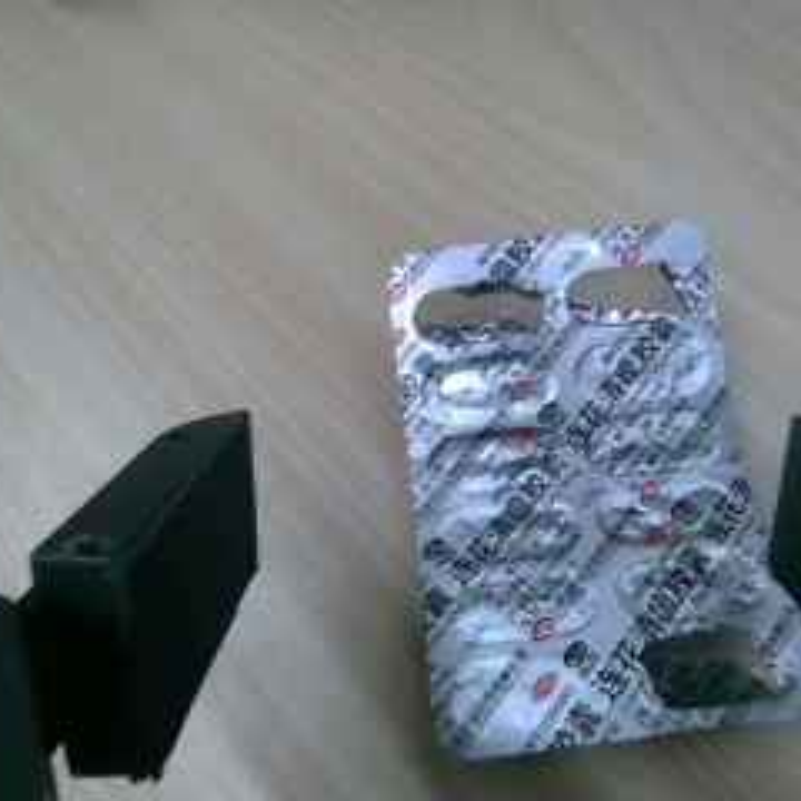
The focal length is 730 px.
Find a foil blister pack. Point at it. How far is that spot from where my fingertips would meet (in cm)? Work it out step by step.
Where the fingertips would meet: pixel (500, 442), depth ≈ 11.2 cm
Foil blister pack: pixel (589, 485), depth ≈ 12.3 cm
Forward = object depth − fingertip depth = 12.3 − 11.2 = 1.1 cm
Right of the fingertips ≈ 1.6 cm
Down from the fingertips ≈ 0.8 cm
Distance = √(forward² + right² + down²) = √(1.1² + 1.6² + 0.8²) = 2.1 cm
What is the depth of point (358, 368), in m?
0.144
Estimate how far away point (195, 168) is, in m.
0.164
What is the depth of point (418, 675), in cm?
12.3
